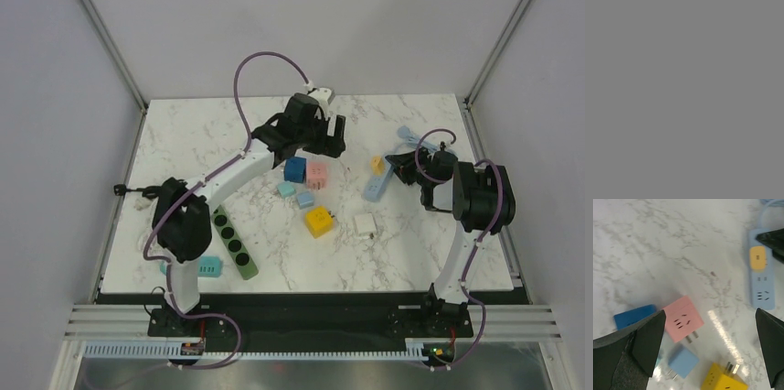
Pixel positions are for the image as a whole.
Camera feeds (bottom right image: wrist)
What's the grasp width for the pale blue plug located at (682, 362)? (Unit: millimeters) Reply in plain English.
Somewhere near 44 millimetres.

